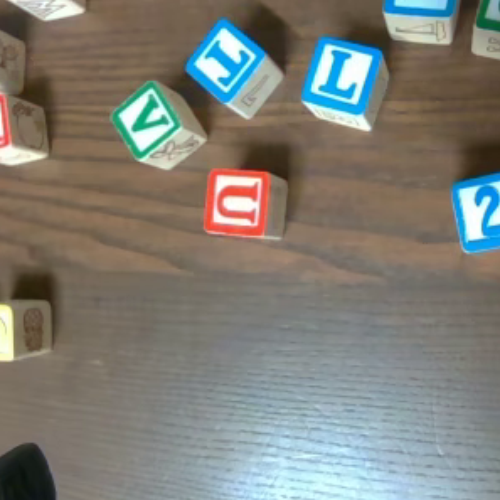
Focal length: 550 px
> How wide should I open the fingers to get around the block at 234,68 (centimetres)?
It's about 3.9 centimetres across.
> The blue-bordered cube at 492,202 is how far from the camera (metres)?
Close to 0.225 metres.
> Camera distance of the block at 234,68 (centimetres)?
It's about 25.2 centimetres away.
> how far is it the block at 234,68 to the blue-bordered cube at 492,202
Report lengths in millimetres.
Somewhere around 131 millimetres.
